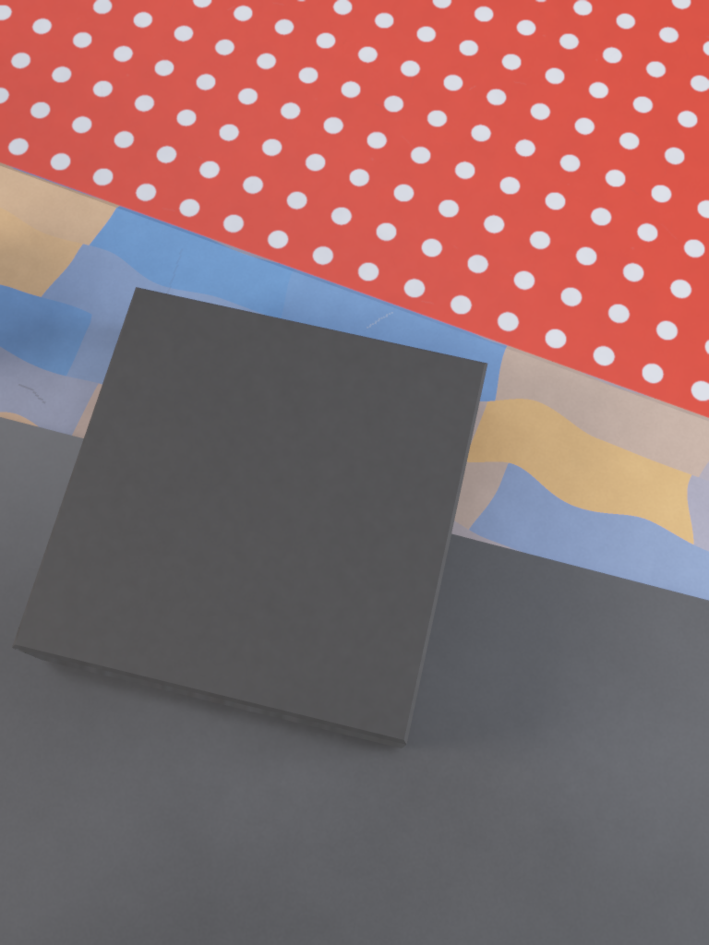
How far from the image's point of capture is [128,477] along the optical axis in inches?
9.10

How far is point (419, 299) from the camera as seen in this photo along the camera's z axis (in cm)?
113.1

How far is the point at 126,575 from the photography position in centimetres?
22.4

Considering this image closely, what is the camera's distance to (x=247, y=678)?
0.217 m

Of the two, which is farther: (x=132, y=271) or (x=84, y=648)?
(x=132, y=271)

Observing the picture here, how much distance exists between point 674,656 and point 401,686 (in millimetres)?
74

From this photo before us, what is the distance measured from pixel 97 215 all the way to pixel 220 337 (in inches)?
2.74

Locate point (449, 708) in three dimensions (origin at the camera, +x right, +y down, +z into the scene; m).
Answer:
(0.023, 0.058, 0.238)

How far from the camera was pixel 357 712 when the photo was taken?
0.214m

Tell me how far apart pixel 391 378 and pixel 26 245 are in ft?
0.386

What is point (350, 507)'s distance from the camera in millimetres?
229

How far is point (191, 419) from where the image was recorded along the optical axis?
236mm

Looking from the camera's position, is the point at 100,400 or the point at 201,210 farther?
the point at 201,210

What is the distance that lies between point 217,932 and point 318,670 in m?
0.066

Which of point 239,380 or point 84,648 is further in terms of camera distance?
point 239,380

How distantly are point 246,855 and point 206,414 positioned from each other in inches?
4.12

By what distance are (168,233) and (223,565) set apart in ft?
0.355

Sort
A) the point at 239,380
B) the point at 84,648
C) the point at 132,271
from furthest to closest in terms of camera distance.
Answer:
the point at 132,271
the point at 239,380
the point at 84,648

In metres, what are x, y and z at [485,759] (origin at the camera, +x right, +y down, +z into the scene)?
(0.031, 0.069, 0.235)

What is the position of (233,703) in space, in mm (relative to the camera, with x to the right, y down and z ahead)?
(-28, 53, 222)

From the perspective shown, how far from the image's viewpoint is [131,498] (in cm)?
22.9

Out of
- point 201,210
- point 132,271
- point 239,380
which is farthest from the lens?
point 201,210

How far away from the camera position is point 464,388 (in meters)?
0.238
